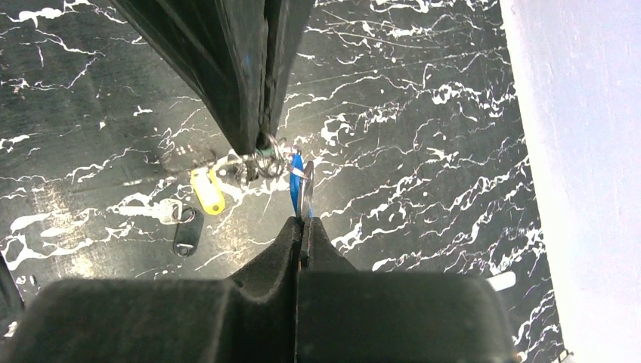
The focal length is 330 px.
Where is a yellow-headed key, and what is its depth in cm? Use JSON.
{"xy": [203, 177], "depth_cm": 32.7}
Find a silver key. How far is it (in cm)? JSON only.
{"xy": [165, 211], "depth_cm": 31.1}
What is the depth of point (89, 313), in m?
0.03
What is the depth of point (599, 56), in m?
0.47
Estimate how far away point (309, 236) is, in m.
0.11
